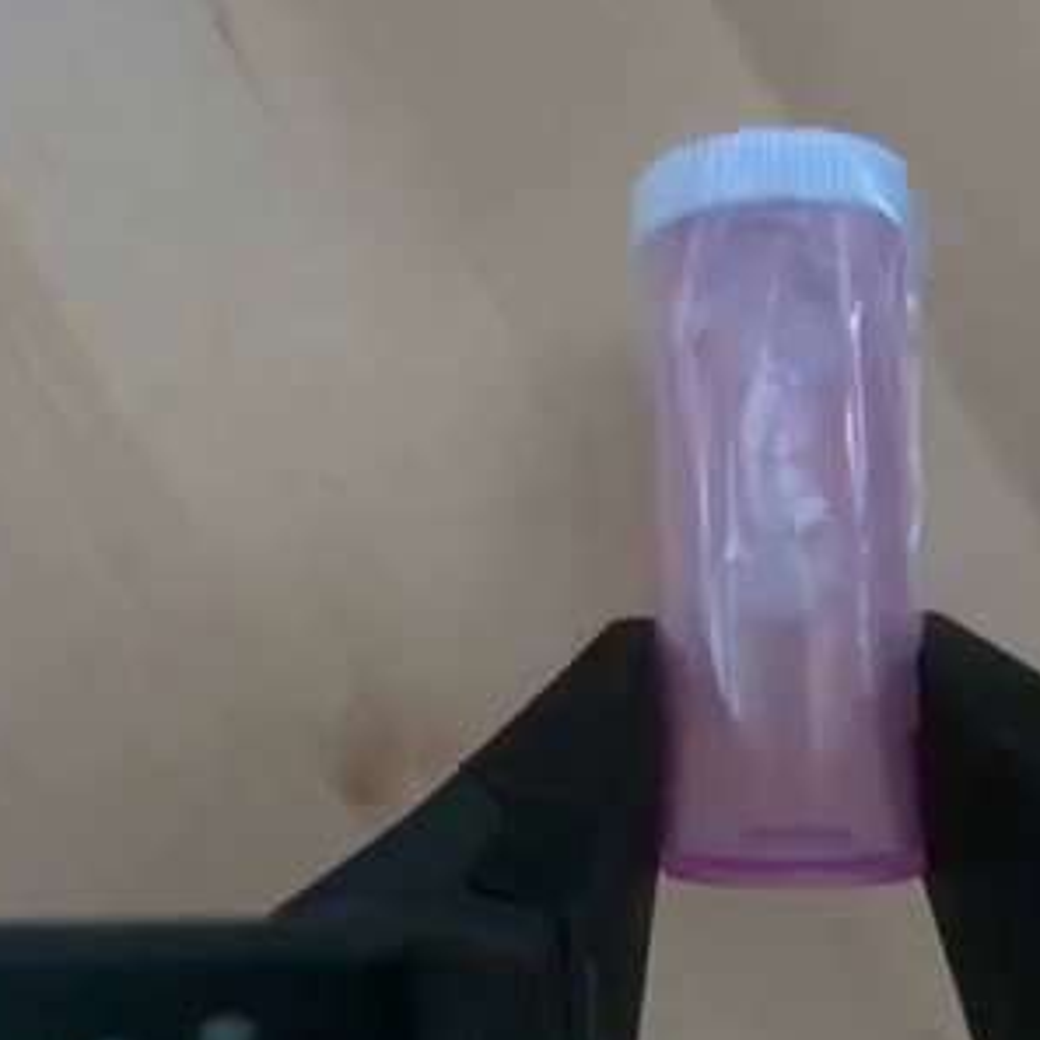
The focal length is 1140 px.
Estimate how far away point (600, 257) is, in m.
0.149
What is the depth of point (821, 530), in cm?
9.3
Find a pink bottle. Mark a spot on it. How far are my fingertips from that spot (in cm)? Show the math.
Where the fingertips would meet: pixel (793, 671), depth ≈ 10.9 cm
Pink bottle: pixel (782, 520), depth ≈ 9.3 cm
Ahead = object depth − fingertip depth = 9.3 − 10.9 = -1.6 cm
Right of the fingertips ≈ -0.2 cm
Down from the fingertips ≈ -1.5 cm
Distance = √(ahead² + right² + down²) = √((-1.6)² + (-0.2)² + (-1.5)²) = 2.2 cm
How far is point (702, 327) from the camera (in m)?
0.096
